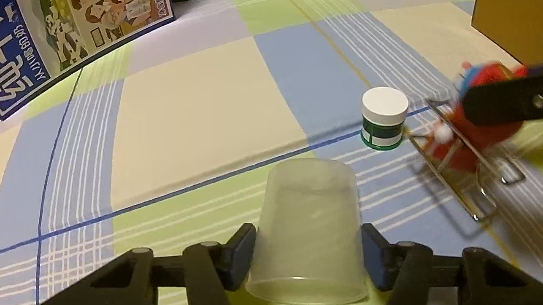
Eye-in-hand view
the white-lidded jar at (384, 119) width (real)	2.7cm
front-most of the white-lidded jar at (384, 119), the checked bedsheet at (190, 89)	the white-lidded jar
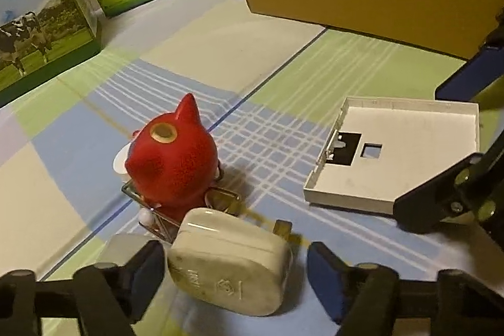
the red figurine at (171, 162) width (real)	4.5cm
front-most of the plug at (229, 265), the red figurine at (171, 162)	the plug
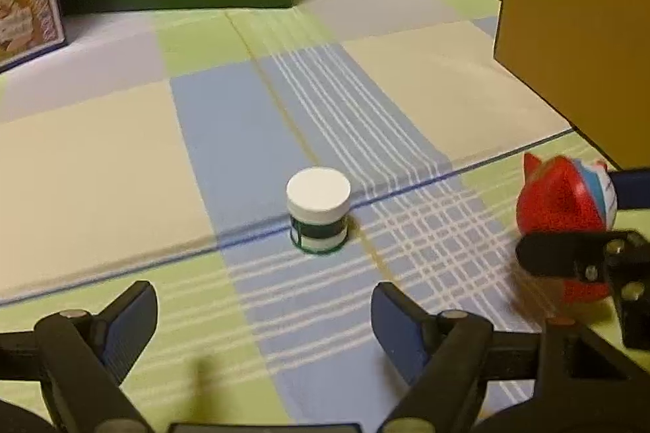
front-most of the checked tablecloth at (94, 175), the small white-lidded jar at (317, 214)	the small white-lidded jar
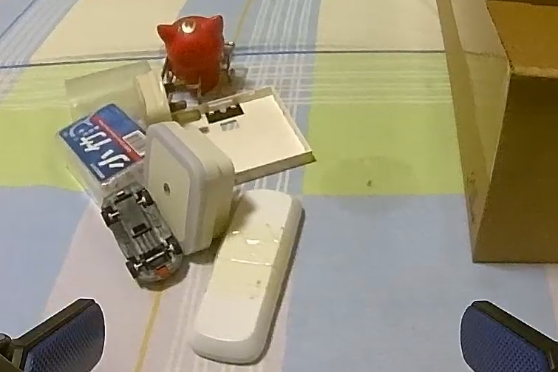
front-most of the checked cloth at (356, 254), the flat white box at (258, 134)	the checked cloth
